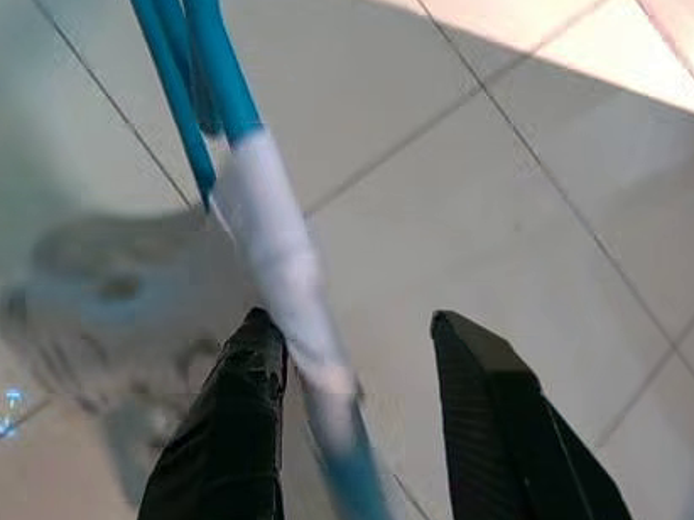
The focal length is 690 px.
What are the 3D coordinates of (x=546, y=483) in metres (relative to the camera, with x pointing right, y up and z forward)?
(0.021, -0.023, 0.073)

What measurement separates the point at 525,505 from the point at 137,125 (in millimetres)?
836

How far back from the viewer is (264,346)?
3.54 inches

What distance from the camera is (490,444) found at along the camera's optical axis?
0.264 ft

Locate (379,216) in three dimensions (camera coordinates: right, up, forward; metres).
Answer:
(0.041, 0.058, 0.919)

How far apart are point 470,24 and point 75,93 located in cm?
60.7

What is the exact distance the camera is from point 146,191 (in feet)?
2.66

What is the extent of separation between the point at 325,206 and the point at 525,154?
1.137 feet

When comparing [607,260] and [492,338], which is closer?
[492,338]

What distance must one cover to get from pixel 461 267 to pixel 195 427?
88.5 centimetres

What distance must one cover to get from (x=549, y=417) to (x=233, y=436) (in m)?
0.04

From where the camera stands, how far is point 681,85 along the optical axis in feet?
4.04

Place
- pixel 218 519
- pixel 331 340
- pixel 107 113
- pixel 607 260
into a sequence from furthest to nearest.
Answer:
pixel 607 260
pixel 107 113
pixel 331 340
pixel 218 519

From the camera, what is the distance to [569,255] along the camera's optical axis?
1026 millimetres

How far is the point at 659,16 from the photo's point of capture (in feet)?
4.07

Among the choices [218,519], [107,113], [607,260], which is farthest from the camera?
[607,260]

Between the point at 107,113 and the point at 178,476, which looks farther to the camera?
the point at 107,113

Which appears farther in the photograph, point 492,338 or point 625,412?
point 625,412

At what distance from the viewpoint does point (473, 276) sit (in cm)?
95.1

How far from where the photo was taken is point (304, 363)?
9.5 centimetres

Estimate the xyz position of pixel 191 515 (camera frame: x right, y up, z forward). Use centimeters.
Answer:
(-1.6, -2.6, 6.7)

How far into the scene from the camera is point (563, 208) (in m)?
1.04
